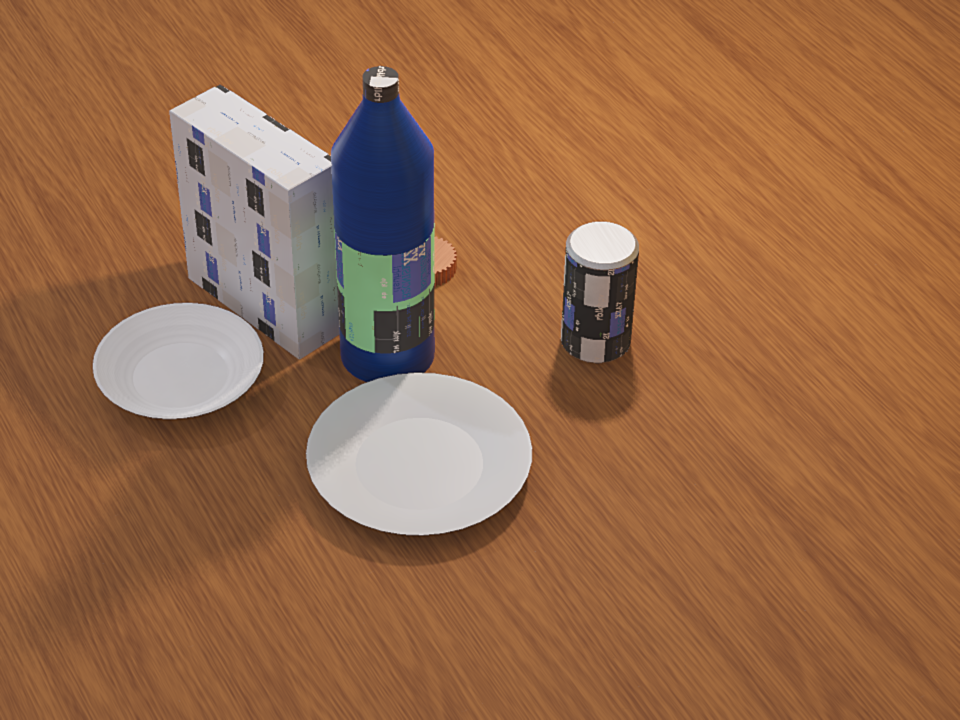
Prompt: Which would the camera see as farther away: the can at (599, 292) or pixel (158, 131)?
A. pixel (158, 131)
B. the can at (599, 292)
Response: A. pixel (158, 131)

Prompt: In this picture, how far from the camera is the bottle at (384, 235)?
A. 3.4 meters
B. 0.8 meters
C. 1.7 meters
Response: C. 1.7 meters

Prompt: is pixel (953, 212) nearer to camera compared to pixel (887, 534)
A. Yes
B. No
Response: B. No

